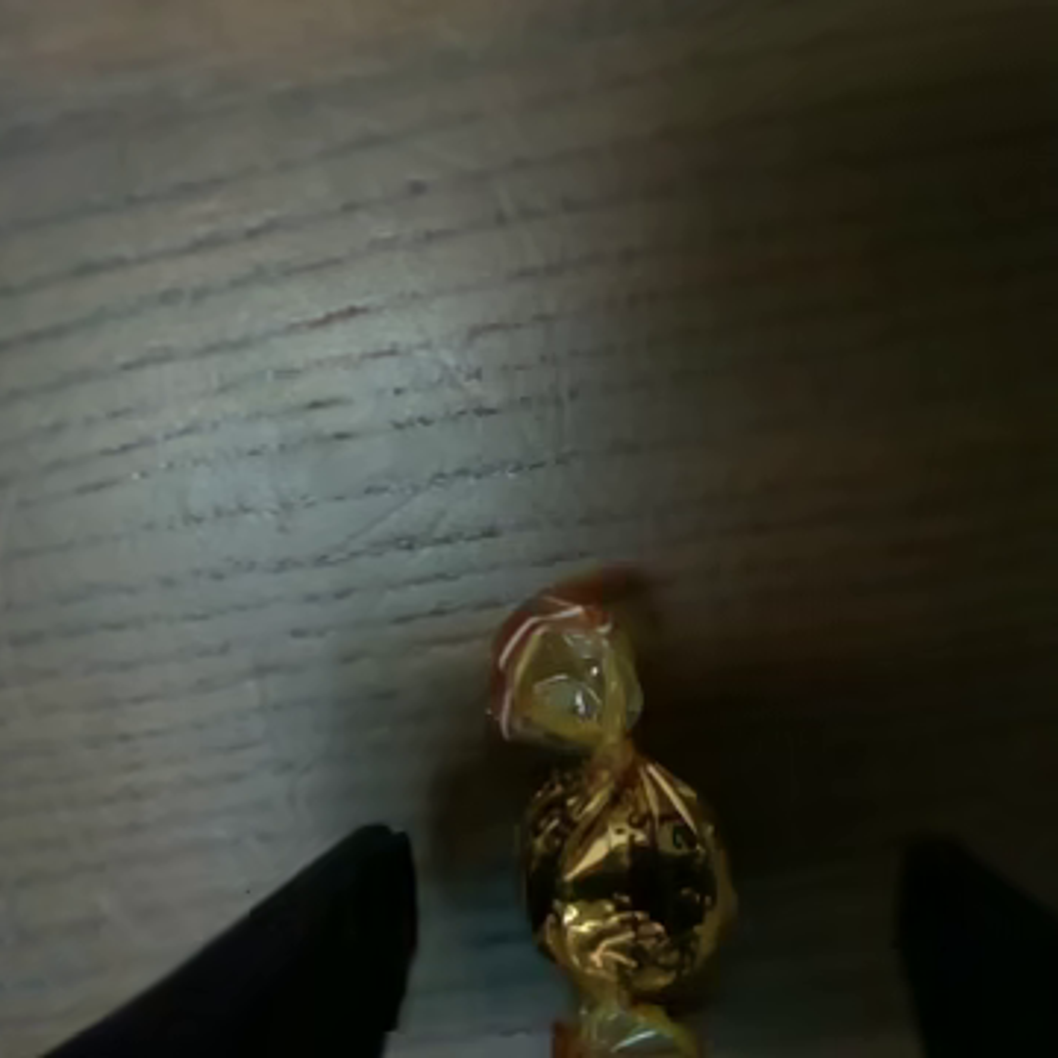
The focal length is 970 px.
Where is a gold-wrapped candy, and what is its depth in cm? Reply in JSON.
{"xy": [630, 897], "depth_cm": 9.1}
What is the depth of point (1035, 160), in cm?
9.5
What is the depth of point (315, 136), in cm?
9.3
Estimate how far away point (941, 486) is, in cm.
10.1
